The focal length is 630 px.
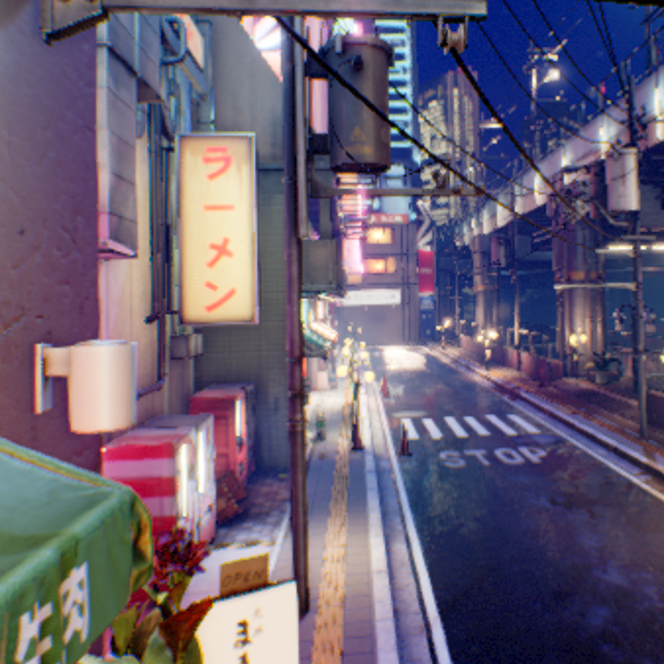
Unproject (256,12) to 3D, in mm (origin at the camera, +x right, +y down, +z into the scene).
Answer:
(-376, -1673, 3255)

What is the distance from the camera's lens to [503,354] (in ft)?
119

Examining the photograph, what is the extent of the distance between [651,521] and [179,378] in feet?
29.9

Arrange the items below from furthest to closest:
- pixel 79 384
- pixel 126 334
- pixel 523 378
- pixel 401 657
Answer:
pixel 523 378 > pixel 126 334 > pixel 401 657 > pixel 79 384

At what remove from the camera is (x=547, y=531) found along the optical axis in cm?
1081

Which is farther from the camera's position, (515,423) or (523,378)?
(523,378)

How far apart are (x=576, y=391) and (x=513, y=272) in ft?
32.0

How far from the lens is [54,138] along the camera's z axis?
135 inches

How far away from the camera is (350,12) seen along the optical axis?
3.22 m

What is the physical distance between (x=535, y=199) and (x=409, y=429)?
841 inches

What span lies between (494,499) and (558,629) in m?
5.09

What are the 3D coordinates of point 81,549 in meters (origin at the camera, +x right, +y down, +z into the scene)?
(-0.69, 0.61, 1.97)

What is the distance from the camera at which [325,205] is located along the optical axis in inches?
607

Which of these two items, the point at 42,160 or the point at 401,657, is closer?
the point at 42,160

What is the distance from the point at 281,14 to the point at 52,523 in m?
2.59

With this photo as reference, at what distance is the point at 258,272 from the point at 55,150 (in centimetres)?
806

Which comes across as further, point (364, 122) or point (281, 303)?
point (281, 303)

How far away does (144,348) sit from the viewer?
1060 cm

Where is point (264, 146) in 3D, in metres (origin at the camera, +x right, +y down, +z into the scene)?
(-1.53, -4.51, 15.22)

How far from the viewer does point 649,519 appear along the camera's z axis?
10952 millimetres

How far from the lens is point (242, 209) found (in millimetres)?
11398

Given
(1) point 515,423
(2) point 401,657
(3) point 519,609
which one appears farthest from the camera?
(1) point 515,423

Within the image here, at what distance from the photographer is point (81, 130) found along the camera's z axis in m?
3.75
